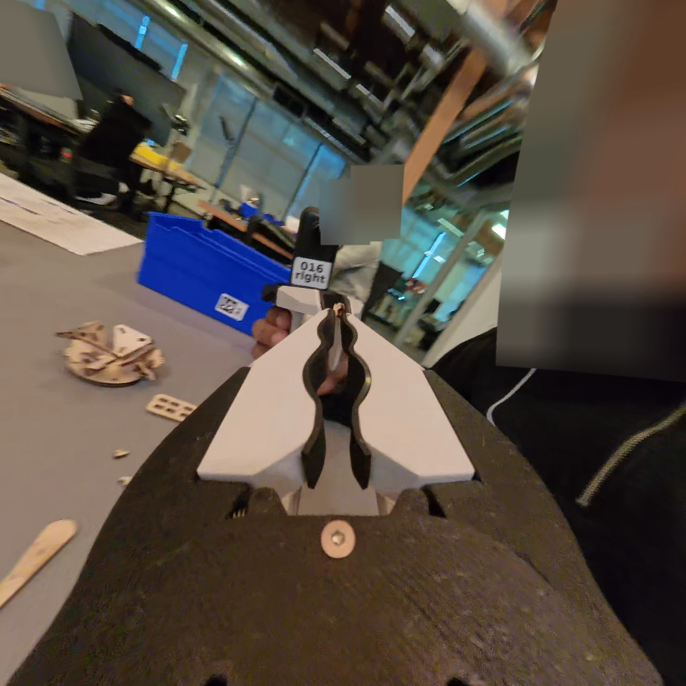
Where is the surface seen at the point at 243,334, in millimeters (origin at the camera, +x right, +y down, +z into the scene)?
(-160, -14, 463)

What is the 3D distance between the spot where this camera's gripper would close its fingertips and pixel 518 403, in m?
0.25

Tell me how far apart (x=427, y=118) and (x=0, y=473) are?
4.64 m

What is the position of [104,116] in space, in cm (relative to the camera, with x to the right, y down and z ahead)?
(-125.1, -118.8, 151.0)

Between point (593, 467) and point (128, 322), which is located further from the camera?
point (128, 322)

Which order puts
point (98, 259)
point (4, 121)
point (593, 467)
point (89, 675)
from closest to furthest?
point (89, 675)
point (593, 467)
point (98, 259)
point (4, 121)

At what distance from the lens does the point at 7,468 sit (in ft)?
0.50

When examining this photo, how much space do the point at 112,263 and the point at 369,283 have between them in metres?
1.77

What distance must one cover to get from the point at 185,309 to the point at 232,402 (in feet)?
1.35

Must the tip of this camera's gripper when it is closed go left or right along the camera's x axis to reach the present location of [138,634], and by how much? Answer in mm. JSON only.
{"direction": "left", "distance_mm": 28}

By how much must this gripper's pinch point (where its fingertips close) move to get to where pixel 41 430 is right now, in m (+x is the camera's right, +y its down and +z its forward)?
(-0.185, 0.068, 0.024)

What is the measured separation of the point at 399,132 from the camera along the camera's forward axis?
152.64 inches

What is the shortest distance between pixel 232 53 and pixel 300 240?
6.76 metres

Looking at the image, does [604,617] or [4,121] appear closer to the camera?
[604,617]

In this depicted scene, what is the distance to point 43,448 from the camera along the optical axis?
168 millimetres

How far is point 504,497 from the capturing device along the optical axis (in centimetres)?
6.0

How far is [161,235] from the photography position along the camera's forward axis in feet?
1.30

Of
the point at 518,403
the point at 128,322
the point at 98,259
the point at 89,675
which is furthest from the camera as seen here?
the point at 98,259

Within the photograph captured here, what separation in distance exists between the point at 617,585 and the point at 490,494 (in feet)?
0.79

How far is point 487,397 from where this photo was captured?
0.33 m

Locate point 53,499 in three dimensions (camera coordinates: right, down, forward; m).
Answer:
(-0.151, 0.082, 0.150)

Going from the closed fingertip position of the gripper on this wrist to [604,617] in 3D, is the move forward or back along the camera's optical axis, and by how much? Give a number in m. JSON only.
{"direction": "back", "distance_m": 0.108}

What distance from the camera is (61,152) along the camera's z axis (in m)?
2.06

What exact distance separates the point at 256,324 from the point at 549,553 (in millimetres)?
239

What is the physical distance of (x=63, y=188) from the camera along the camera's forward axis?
1581 mm

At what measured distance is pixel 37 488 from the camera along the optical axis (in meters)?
0.15

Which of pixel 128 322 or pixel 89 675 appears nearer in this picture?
pixel 89 675
